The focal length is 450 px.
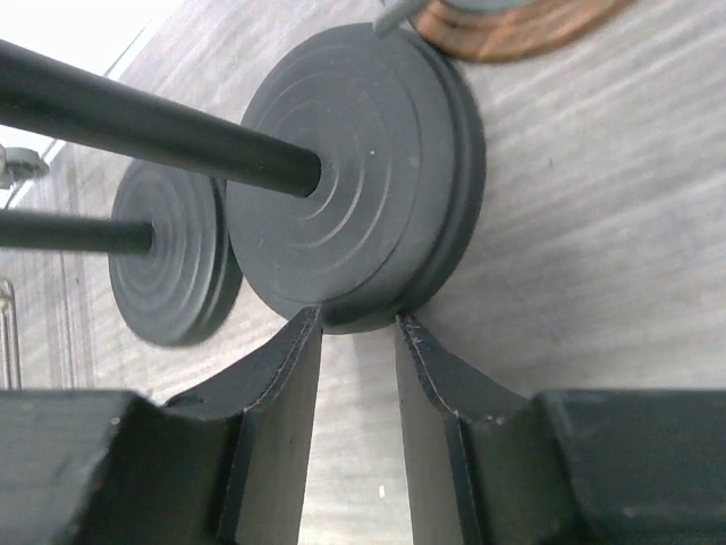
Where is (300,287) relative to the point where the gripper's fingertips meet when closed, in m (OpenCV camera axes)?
(-0.020, -0.012, 0.009)

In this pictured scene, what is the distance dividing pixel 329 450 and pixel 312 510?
0.090 feet

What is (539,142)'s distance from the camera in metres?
0.127

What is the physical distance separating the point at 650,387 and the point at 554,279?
35 mm

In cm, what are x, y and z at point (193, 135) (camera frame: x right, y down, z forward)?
(-4.4, -3.5, 11.4)

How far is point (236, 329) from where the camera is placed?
0.207 m

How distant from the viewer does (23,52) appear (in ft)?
0.290

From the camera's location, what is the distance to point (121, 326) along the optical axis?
0.913ft

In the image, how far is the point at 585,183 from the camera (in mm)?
119

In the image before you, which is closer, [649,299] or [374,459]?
[649,299]

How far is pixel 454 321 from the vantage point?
0.141 m

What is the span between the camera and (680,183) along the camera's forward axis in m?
0.106

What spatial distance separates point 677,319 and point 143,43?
31.3 cm

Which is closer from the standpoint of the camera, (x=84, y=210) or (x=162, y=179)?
(x=162, y=179)

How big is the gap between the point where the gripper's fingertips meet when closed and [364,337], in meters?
0.015

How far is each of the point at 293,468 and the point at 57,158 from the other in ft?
1.214

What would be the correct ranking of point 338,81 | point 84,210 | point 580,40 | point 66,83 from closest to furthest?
point 66,83 < point 580,40 < point 338,81 < point 84,210

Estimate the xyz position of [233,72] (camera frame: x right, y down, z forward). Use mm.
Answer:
(-65, -98, 216)

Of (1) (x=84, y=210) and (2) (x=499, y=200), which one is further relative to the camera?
(1) (x=84, y=210)

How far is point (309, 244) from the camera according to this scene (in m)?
0.157

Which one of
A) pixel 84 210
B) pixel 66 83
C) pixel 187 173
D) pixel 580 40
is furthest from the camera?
pixel 84 210

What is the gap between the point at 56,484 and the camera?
0.030 m

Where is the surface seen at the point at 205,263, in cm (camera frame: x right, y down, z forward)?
(-7.1, -0.4, 19.9)

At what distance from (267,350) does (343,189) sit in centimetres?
6.5

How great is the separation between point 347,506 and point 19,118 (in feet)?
0.506

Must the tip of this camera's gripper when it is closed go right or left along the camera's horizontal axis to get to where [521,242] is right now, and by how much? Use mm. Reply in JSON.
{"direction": "right", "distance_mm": 48}

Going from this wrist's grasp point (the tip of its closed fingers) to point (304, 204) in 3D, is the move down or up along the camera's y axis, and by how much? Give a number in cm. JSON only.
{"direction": "up", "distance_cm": 4.2}
